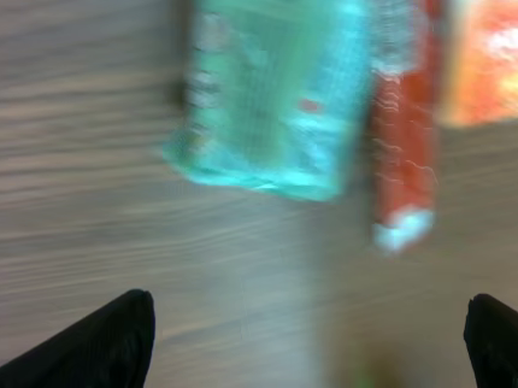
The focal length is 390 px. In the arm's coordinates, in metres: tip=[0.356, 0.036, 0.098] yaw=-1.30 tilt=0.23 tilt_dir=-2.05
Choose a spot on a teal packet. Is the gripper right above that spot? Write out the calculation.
Teal packet: at (277, 74)
Where the gripper would land: (282, 152)
Error right in the picture ≈ 0.000 m
Error up in the picture ≈ 0.032 m
Picture right, in the arm's axes = (cos(yaw), sin(yaw)) = (cos(-1.30), sin(-1.30)) = (0.267, -0.964)
Picture up, in the arm's axes = (-sin(yaw), cos(yaw)) = (0.964, 0.267)
Move = error right × picture right + error up × picture up = 0.000 × (0.267, -0.964) + 0.032 × (0.964, 0.267) = (0.031, 0.009) m
New position = tip + move = (0.356, 0.036) + (0.031, 0.009) = (0.387, 0.045) m
Distance to move = √(0.031² + 0.009²) = 0.032 m
Lined up (within 0.02 m)? 0.032 ≥ 0.02, so no
